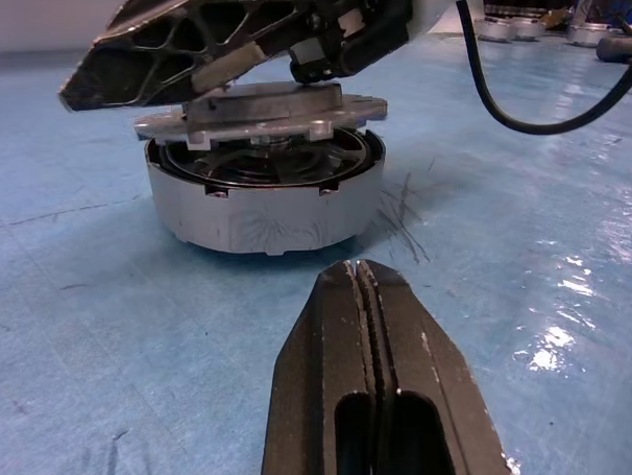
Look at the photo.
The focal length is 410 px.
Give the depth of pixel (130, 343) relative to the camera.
11.9cm

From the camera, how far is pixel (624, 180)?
24.5cm

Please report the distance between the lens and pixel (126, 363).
11.2cm

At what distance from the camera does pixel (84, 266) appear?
14.8cm

